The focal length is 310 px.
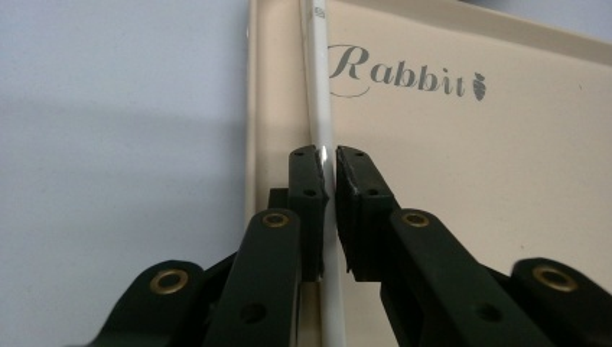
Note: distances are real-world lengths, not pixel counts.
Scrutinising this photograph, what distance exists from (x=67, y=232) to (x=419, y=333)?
95mm

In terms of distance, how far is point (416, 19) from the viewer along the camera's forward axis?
0.17 meters

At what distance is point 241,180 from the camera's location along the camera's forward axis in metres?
0.11

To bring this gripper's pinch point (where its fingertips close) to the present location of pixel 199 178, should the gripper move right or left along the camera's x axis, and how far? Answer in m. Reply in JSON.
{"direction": "left", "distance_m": 0.046}

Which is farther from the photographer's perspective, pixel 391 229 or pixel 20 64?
pixel 20 64

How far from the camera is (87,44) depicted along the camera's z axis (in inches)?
4.40

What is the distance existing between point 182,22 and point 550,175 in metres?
0.19

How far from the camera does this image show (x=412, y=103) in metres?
0.15

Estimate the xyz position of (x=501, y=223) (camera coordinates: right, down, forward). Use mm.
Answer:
(85, 22, 136)

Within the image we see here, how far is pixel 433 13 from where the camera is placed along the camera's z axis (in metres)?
0.17

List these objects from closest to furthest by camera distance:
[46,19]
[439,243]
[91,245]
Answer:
1. [439,243]
2. [91,245]
3. [46,19]

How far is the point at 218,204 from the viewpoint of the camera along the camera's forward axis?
105 mm

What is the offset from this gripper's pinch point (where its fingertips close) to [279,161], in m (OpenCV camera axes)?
(-0.020, -0.006, 0.001)

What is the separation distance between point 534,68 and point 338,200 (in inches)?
7.13

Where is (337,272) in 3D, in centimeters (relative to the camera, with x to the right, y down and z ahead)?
(0.9, 2.8, 9.0)

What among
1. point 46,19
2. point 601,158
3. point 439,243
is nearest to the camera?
point 439,243

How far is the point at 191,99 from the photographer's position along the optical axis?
11.8cm

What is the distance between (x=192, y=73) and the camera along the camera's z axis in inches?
4.81

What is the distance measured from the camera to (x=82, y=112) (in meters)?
0.10

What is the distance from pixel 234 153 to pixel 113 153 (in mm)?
39

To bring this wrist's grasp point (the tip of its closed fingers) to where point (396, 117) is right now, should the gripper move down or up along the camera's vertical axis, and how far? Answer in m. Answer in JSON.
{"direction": "up", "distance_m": 0.027}

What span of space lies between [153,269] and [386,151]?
0.323 ft

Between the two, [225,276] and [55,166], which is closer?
[225,276]

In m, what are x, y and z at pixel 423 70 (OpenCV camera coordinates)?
(0.060, -0.053, 0.159)

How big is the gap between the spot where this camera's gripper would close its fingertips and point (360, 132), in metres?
0.03

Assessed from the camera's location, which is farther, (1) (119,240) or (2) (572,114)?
(2) (572,114)
